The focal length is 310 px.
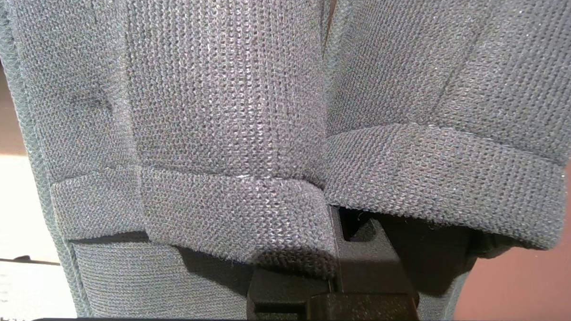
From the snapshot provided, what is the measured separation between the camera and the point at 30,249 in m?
0.648

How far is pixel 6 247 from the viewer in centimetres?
64.8

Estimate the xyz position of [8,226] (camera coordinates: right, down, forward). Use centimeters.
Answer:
(-60.0, 14.2, 66.8)

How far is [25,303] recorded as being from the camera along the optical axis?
392mm

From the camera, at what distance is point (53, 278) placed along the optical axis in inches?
15.96

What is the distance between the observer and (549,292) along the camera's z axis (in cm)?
41.7

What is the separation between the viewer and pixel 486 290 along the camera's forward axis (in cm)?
53.4

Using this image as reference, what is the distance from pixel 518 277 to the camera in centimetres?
46.4

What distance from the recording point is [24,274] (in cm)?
40.4

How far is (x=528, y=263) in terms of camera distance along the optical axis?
0.451 m
